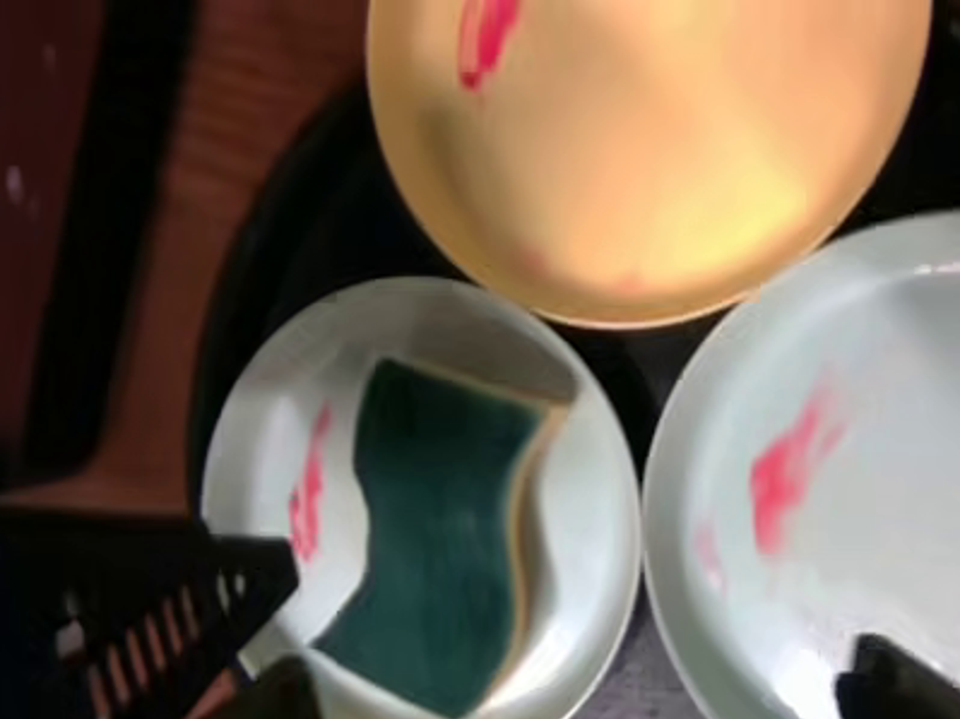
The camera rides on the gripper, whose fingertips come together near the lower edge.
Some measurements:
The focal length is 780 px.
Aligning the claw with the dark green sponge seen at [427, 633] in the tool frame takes 47 mm left and 108 mm down.
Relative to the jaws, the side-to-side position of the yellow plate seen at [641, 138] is 26 mm right.
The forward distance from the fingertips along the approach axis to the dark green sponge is 145 mm.
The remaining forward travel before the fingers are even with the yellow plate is 214 mm.
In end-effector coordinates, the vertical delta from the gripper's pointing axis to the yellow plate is 50 mm up.
